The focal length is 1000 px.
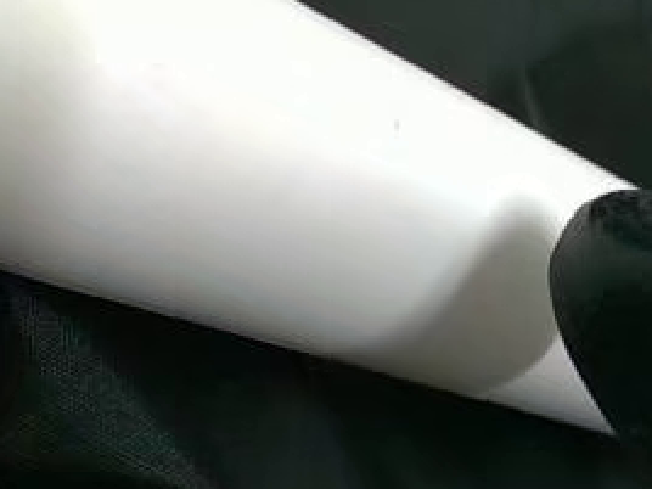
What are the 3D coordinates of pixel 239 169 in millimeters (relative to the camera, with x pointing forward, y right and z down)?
(86, -8, -7)

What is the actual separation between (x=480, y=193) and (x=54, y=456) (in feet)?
0.164

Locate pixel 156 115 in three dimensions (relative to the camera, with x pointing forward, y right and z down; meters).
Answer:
(0.080, -0.014, -0.011)

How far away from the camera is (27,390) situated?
0.094m

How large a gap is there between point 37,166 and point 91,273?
15 mm

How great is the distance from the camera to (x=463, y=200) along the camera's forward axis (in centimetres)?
10.3

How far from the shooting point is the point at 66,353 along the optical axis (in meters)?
0.098

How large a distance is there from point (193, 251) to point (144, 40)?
20 millimetres

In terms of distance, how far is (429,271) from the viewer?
10.4 cm

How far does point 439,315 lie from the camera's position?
0.107m

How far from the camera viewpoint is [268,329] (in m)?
0.101

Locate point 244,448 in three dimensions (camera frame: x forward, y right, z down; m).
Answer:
(0.111, -0.009, 0.022)

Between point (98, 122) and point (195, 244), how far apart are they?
0.016 metres

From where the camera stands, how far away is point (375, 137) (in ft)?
0.314

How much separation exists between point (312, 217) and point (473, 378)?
0.114 ft

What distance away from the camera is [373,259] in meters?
0.099

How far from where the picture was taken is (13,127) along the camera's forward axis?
0.073 m
